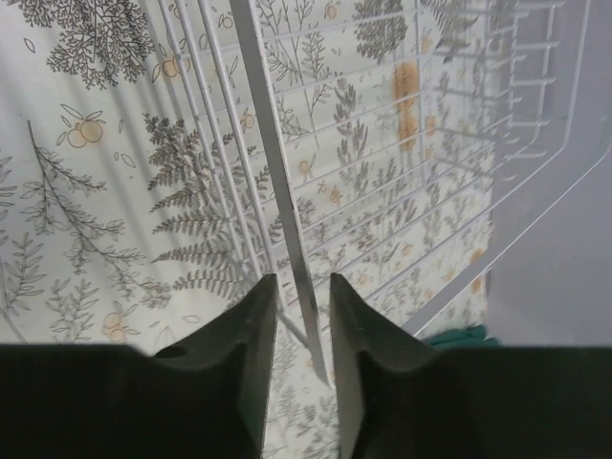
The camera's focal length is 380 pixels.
Estimate the camera's range to the surface at (354, 254).
=> About 13.4in from the camera.
How much more distant from the viewpoint is the surface at (287, 51) than the surface at (353, 316)?
=> 5.7in more distance.
Of the surface at (138, 55) and the surface at (388, 159), which lies nearer to the camera?
=> The nearer one is the surface at (138, 55).
Which one is closer to the lens, the surface at (230, 223) or the surface at (131, 130), in this image?
=> Closer: the surface at (131, 130)
If you measured straight from the surface at (287, 51) to the surface at (353, 316) with a ruler, what would you get?
=> Approximately 8.0in.
